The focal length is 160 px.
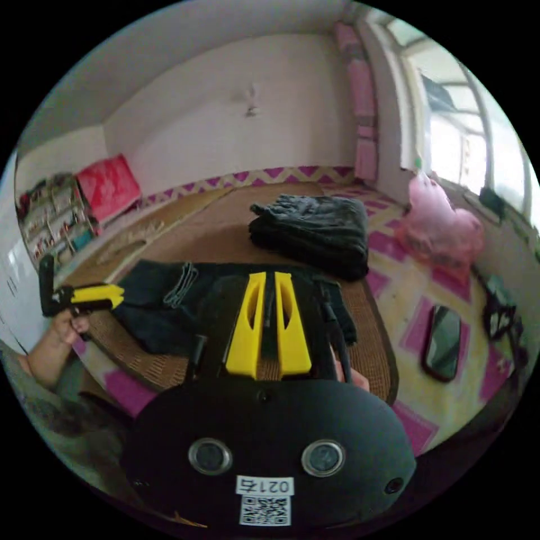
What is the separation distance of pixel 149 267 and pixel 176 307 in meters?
0.411

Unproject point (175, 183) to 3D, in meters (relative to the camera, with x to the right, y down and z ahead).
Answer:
(-1.757, -1.704, 2.465)

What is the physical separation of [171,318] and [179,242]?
2.044ft

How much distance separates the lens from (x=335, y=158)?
74.18 inches

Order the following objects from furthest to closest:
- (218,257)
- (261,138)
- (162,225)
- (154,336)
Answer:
1. (261,138)
2. (162,225)
3. (218,257)
4. (154,336)

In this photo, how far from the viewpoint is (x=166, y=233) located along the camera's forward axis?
1.065 m

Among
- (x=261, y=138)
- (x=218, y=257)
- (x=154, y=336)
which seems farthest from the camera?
(x=261, y=138)

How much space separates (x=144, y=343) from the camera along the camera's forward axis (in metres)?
0.367

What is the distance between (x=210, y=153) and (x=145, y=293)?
2.625m

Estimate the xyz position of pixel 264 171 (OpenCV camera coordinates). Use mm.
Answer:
(-46, -1583, 2210)

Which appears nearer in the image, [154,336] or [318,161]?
[154,336]

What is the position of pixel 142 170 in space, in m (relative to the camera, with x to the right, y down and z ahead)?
(-2.584, -2.116, 2.267)

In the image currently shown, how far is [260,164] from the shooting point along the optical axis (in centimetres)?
215.2

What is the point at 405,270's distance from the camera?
0.529 metres

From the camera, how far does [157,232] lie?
1.071m

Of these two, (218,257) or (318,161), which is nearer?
(218,257)

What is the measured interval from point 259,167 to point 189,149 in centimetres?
130.1

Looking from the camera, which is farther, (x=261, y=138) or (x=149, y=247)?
(x=261, y=138)

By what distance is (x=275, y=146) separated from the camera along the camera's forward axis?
1.950m

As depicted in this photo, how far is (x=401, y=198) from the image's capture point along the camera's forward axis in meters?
1.261

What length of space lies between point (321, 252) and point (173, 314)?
0.533m

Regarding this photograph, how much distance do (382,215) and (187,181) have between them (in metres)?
3.032

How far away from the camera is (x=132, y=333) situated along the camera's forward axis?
1.287 ft
